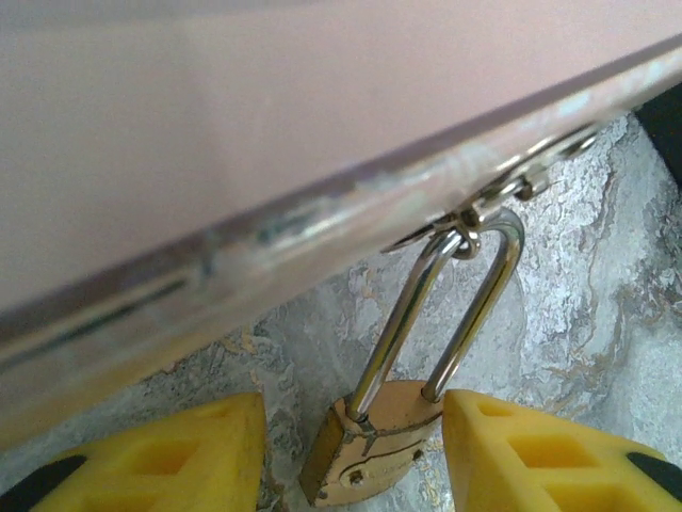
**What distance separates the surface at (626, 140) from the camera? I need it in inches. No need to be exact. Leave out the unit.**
7

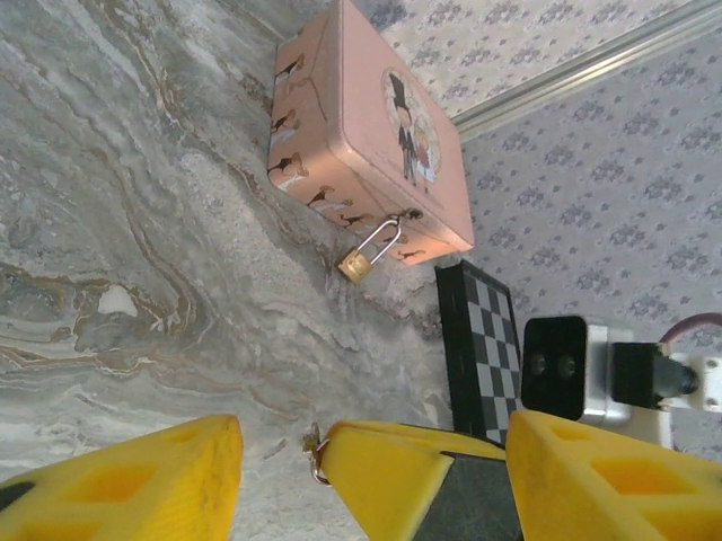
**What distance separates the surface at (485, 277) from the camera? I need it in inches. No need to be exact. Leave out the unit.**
25

